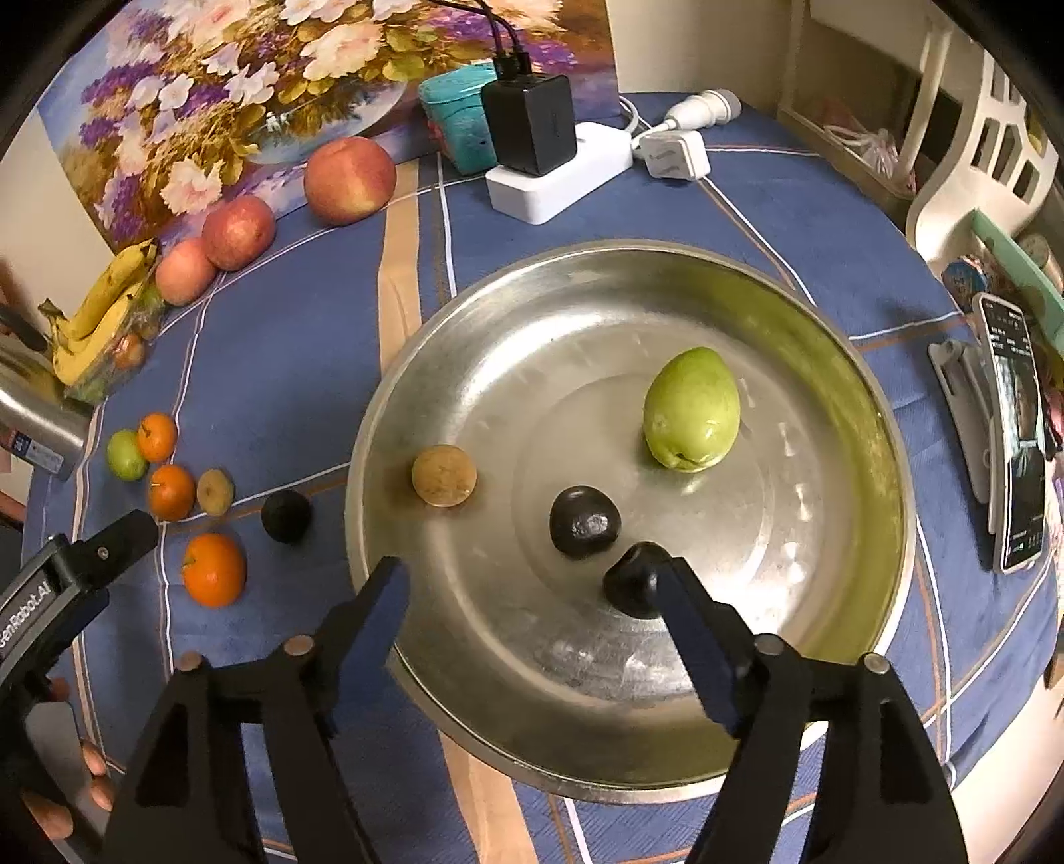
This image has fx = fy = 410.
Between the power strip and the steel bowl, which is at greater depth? power strip
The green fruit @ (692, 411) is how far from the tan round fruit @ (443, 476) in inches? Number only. 3.8
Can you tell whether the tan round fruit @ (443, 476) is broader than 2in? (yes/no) no
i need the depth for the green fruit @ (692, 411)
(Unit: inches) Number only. 5.5
